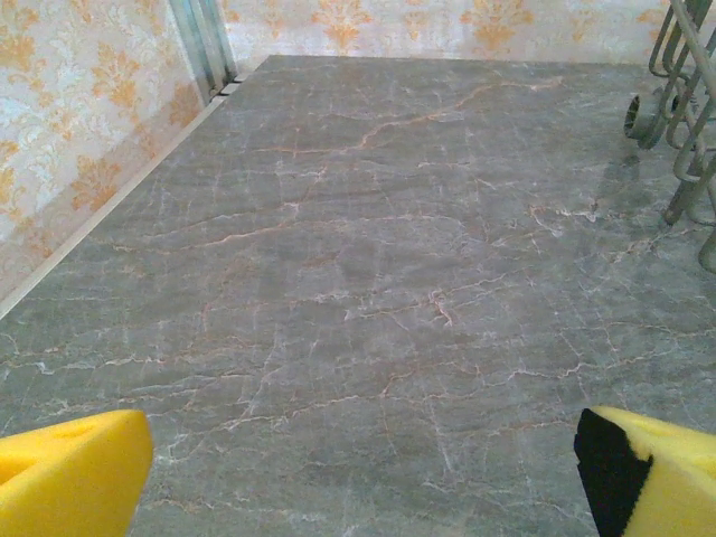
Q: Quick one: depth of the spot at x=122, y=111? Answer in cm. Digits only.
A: 38.6
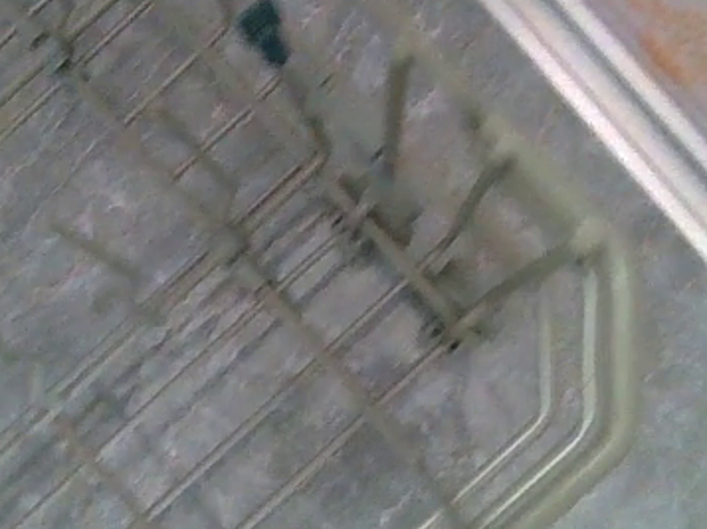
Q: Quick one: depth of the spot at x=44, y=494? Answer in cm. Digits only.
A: 30.5
